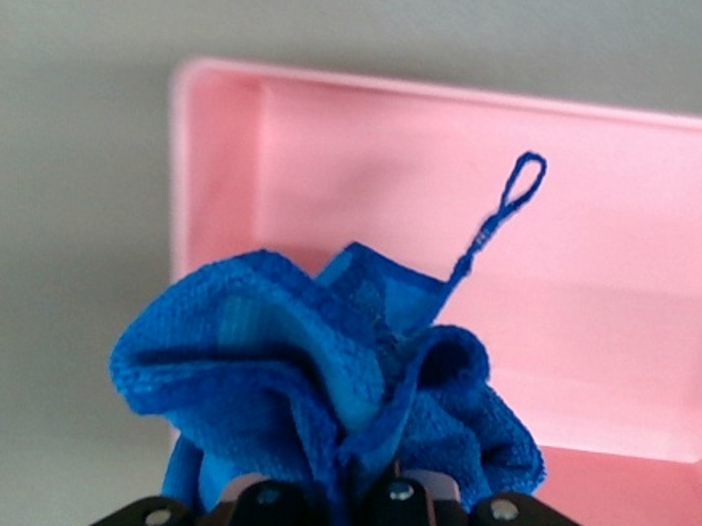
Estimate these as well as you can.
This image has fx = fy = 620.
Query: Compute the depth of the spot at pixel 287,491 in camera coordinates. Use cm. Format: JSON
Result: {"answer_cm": 12.3}
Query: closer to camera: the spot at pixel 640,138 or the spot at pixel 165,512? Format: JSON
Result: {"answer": "spot at pixel 165,512"}
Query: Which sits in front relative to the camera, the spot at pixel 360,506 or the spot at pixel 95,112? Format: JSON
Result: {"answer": "spot at pixel 360,506"}
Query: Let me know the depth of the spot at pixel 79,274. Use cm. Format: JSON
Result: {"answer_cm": 39.0}
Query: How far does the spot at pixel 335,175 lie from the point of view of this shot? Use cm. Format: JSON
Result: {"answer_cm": 34.8}
